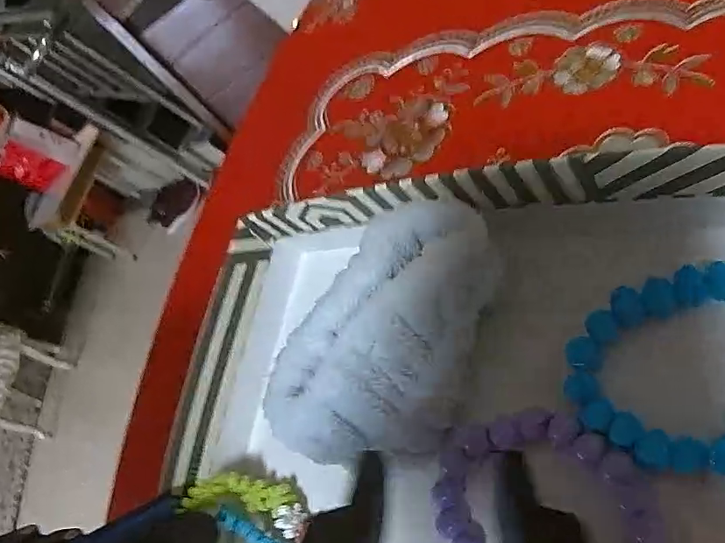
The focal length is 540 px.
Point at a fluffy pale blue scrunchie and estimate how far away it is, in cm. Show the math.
Position in the image: (381, 323)
Edge pixels: (333, 465), (439, 200)
Size in pixels = sqrt((439 - 333)^2 + (465 - 200)^2) = 285 px
Physical size: about 7.8 cm
Distance from the camera = focal length * physical size / size in pixels = 540 * 7.8 / 285 = 14.8 cm
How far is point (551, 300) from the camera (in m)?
0.16
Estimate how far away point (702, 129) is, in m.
0.15
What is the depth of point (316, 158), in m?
0.27
